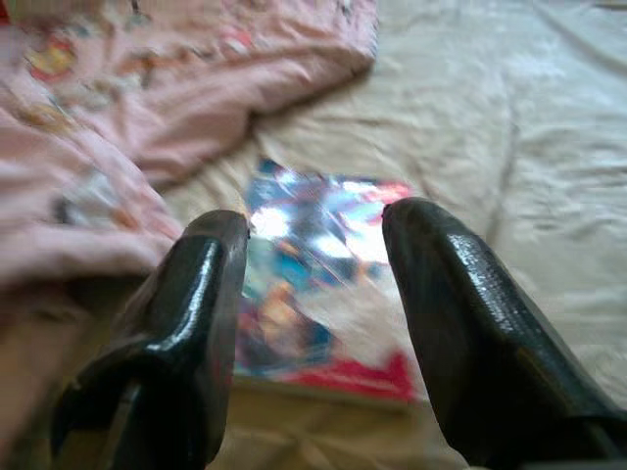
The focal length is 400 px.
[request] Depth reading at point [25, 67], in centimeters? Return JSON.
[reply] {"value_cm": 54.6}
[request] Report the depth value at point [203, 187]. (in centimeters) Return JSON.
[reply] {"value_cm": 36.9}
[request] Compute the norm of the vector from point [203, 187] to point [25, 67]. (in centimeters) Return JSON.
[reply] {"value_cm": 39.0}
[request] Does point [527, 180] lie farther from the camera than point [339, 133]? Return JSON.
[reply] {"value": false}
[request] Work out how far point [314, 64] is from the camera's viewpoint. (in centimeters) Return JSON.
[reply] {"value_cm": 48.6}
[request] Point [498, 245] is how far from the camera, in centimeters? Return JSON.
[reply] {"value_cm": 30.9}
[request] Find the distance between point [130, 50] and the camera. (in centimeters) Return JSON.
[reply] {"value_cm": 59.1}
